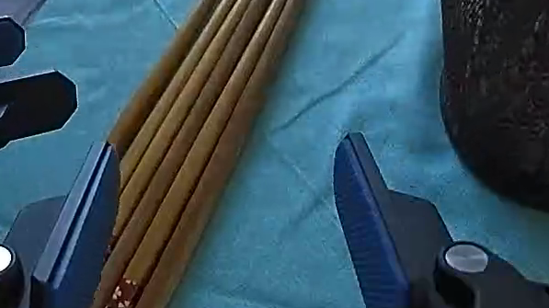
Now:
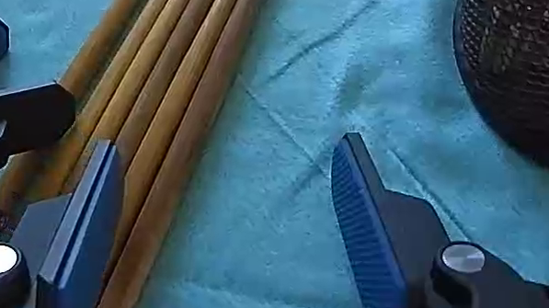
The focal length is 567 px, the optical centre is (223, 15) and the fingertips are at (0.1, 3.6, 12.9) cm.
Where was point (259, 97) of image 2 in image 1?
[273, 142]
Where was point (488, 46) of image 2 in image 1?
[462, 99]
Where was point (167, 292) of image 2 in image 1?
[191, 299]
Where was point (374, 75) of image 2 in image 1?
[371, 124]
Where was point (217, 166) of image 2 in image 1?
[236, 199]
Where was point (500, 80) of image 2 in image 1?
[472, 127]
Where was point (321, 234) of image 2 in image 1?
[324, 253]
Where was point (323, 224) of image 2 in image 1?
[326, 244]
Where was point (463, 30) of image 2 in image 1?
[443, 85]
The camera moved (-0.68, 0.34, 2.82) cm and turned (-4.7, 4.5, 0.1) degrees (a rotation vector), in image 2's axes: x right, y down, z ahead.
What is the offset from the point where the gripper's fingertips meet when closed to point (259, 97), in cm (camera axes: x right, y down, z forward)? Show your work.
Same point in image 1: (273, 142)
Lens distortion: small
Corrected for the turn = (273, 142) rotated by (4.7, -4.5, -0.1) degrees = (228, 93)
Parallax in x = 228 − 259 = -31 px
Pixels from centre = 228 − 223 = 5 px
Depth = (focal length × move right − pixels from centre × move ahead) ÷ parallax = (567 × (-0.68) − 5 × 2.82) ÷ (-31) = (-385.56 − 14.1) ÷ (-31) = -399.66 ÷ (-31) = 12.9 cm
Right of the camera = (x − centre x) × depth ÷ focal length = (259 − 223) × 12.9 ÷ 567 = 0.8 cm
Down from the camera = (y − centre y) × depth ÷ focal length = (97 − 15) × 12.9 ÷ 567 = 1.9 cm
Offset = (right, down, depth) − fingertips = (0.8, 1.9, 12.9) − (0.1, 3.6, 12.9) = (0.7, -1.7, 0.0) cm
Between the fingers? maybe
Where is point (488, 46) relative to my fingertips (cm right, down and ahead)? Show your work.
Same point in image 1: (462, 99)
Lens distortion: large, but it mostly cancels out here
Corrected for the turn = (462, 99) rotated by (4.7, -4.5, -0.1) degrees = (409, 50)
Parallax in x = 409 − 488 = -79 px
Pixels from centre = 409 − 223 = 186 px
Depth = (focal length × move right − pixels from centre × move ahead) ÷ parallax = (567 × (-0.68) − 186 × 2.82) ÷ (-79) = (-385.56 − 524.52) ÷ (-79) = -910.08 ÷ (-79) = 11.5 cm
Right of the camera ≈ 5.8 cm
Down from the camera ≈ 0.7 cm
Offset = (right, down, depth) − fingertips = (5.8, 0.7, 11.5) − (0.1, 3.6, 12.9) = (5.7, -2.9, -1.4) cm
Between the fingers? no
